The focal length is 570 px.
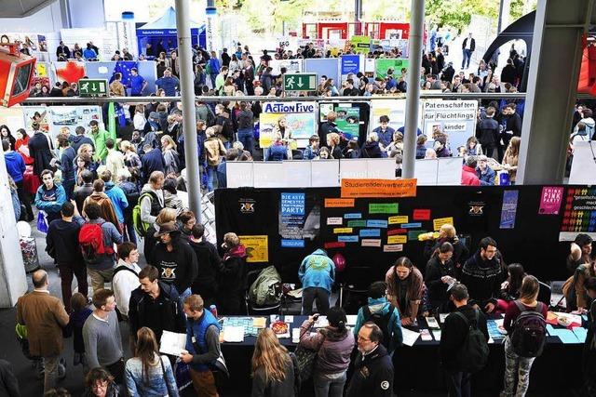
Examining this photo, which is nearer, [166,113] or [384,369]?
[384,369]

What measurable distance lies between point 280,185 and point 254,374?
13.8 ft

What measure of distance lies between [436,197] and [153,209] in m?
3.85

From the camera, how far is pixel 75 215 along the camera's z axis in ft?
23.2

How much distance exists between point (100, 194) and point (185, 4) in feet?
8.80

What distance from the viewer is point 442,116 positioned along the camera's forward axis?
11062mm

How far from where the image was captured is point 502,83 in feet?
63.9

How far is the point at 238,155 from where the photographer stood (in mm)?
9680

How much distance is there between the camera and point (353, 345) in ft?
15.7

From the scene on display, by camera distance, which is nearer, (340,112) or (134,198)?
(134,198)

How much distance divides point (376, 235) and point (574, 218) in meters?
2.76

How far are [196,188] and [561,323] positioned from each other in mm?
4620

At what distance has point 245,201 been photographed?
7516 millimetres

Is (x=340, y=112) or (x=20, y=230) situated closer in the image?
(x=20, y=230)

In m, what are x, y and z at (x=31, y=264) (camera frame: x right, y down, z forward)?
(-4.10, 1.02, 8.70)

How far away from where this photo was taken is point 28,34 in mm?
24250

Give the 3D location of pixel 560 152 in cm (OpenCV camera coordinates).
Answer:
(364, -65, 786)

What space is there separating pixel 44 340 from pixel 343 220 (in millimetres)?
3891

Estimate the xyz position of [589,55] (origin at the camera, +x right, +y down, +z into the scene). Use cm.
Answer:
(384, -189, 743)

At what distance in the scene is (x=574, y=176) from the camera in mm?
8383

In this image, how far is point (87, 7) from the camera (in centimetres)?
3064

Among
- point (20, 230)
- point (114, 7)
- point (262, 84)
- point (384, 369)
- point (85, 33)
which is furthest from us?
point (114, 7)

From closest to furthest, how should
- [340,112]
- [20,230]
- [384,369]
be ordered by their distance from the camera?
[384,369]
[20,230]
[340,112]
